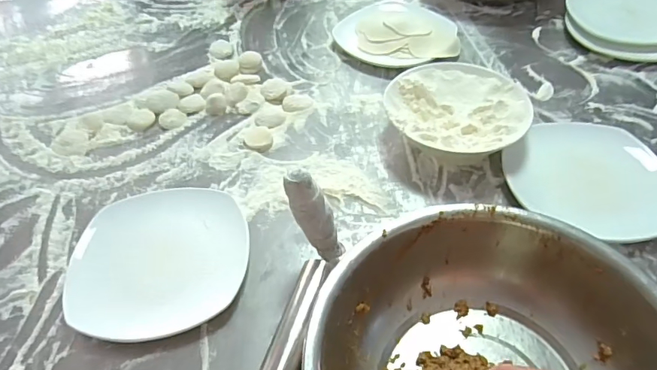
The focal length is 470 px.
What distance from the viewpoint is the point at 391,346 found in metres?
0.417

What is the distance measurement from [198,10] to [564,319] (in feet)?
2.557

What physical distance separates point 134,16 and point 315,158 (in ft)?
1.701

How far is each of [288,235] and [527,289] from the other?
24.4 cm

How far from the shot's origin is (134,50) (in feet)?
2.571

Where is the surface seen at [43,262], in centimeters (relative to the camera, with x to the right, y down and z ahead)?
(-30.7, 8.3, 50.2)

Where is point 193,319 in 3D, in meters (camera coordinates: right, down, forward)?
(-0.130, 0.130, 0.448)

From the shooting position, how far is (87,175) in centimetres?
58.9

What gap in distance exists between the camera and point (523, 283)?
428 millimetres

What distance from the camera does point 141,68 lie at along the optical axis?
29.45 inches

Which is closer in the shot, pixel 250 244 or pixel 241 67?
pixel 250 244

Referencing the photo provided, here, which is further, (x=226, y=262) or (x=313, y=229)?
(x=226, y=262)

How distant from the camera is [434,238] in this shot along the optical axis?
428mm

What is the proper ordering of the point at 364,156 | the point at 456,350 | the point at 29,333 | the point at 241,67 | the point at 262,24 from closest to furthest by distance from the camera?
the point at 456,350, the point at 29,333, the point at 364,156, the point at 241,67, the point at 262,24

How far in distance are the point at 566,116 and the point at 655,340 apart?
348 millimetres

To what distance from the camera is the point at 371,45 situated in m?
0.735

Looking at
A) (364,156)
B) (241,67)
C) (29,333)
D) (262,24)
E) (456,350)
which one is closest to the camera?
(456,350)

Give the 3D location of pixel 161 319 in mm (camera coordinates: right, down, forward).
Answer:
(-159, 128, 446)

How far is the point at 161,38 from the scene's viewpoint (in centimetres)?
80.4

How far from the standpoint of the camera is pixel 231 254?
0.486 meters

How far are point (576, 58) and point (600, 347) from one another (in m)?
0.483

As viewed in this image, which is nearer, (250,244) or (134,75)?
(250,244)

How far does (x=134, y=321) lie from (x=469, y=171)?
40.1cm
